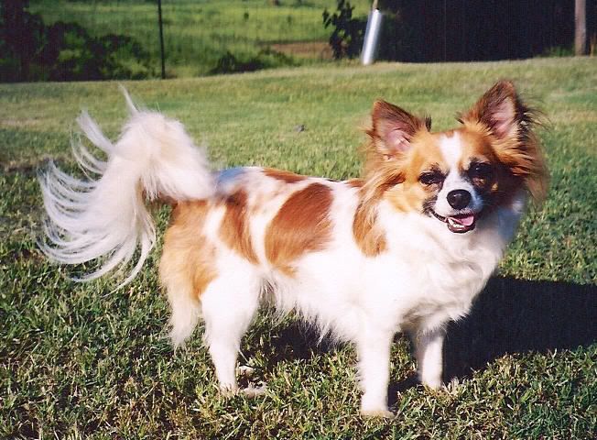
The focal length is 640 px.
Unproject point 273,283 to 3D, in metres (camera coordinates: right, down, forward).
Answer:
(-0.12, 0.29, 2.95)

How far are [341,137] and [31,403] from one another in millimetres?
5426

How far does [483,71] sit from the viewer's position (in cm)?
844

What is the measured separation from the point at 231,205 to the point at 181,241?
0.28 metres

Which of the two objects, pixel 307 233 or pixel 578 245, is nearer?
pixel 307 233

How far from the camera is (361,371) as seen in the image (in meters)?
2.82

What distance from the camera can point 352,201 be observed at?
280 centimetres

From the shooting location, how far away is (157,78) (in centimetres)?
912

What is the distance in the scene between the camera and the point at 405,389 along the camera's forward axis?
304 centimetres

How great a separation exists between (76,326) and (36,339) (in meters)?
0.21

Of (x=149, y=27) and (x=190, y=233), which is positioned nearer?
(x=190, y=233)

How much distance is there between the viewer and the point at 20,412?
9.12 ft

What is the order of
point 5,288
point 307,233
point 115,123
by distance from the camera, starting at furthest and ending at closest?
point 115,123, point 5,288, point 307,233

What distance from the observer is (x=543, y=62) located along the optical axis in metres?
7.79

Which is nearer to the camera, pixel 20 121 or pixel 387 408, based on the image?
pixel 387 408

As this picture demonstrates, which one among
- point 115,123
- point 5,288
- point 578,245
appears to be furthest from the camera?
point 115,123

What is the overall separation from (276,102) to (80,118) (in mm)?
6296

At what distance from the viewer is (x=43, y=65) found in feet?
29.7

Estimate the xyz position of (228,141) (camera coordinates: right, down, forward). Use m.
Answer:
(-0.81, -0.91, 7.42)

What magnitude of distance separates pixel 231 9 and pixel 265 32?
1.87ft

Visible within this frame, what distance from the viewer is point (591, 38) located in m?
7.56

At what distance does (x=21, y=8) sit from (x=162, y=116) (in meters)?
7.24

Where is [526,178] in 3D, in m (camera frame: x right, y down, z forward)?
(0.96, -0.18, 2.69)
